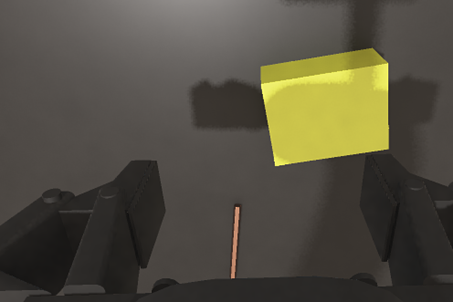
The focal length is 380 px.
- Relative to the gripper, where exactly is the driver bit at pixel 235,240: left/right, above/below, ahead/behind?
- 0.019 m to the left, 0.125 m down and 0.113 m forward
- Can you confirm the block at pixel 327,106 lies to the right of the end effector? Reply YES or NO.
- YES
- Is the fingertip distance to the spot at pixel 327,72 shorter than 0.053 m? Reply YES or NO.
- NO
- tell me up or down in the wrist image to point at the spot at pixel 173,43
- Up
